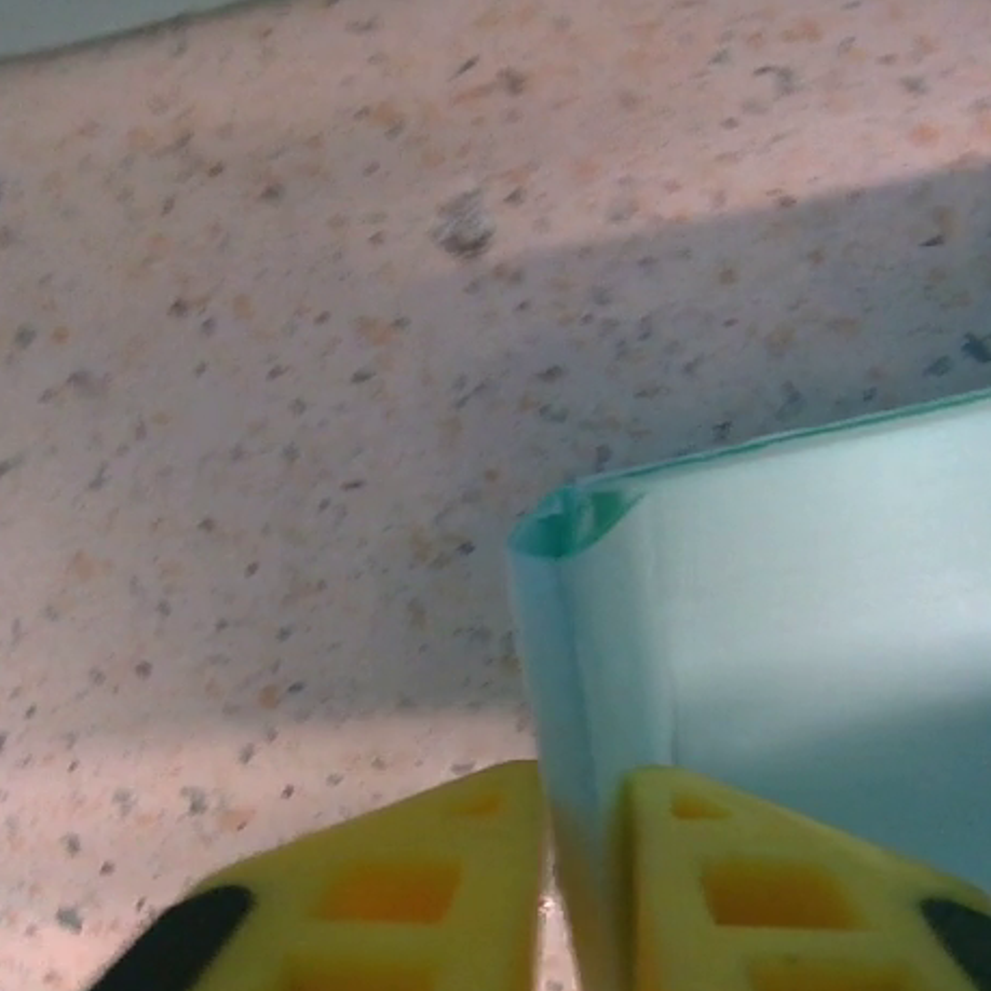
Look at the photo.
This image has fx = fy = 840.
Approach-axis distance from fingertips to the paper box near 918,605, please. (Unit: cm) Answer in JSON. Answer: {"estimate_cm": 2.6}
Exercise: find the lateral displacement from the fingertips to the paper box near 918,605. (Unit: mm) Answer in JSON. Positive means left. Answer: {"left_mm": -44}
